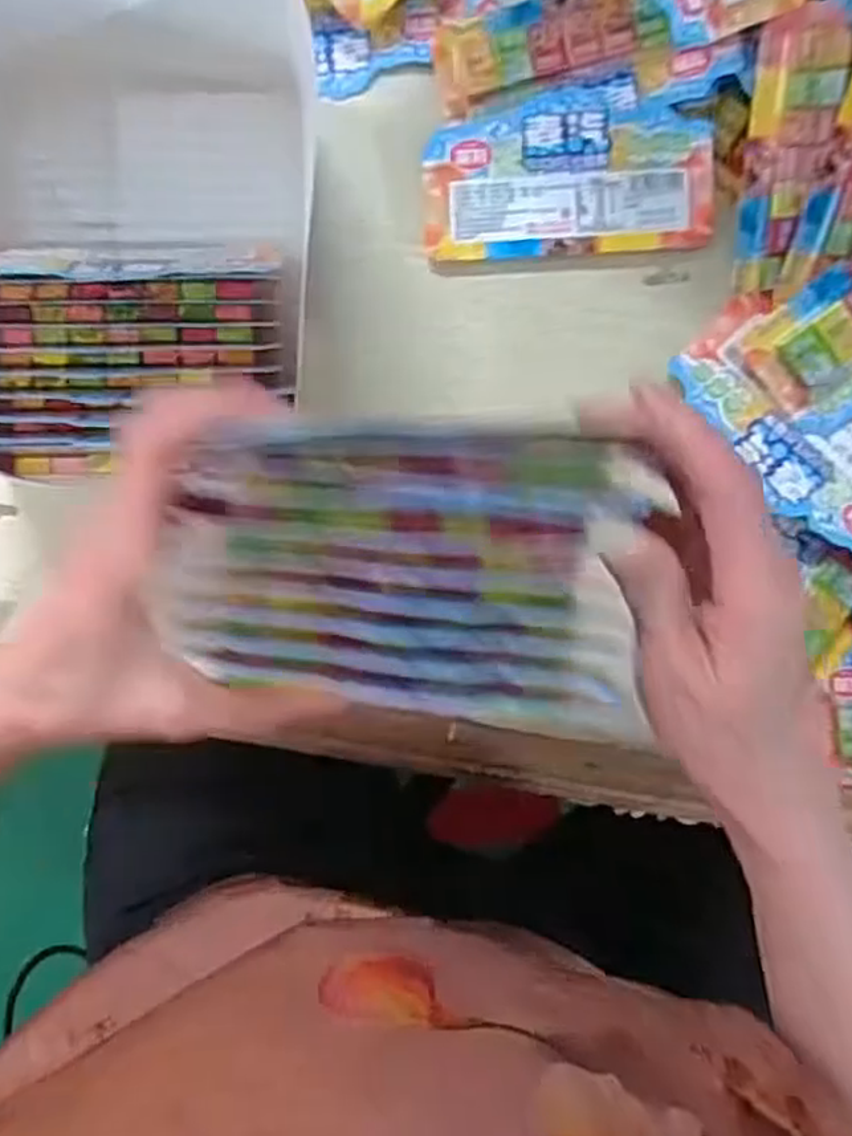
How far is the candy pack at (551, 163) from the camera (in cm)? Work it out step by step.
Endpoints: (423, 181), (714, 163)
Real span ≈ 14.8 cm
Apparent span = √((714 - 423)² + (181 - 163)²) = 292 px
Focal length ≈ 850 px
Distance from the camera = focal length · real span / apparent span = 850 · 14.8 / 292 = 43.1 cm
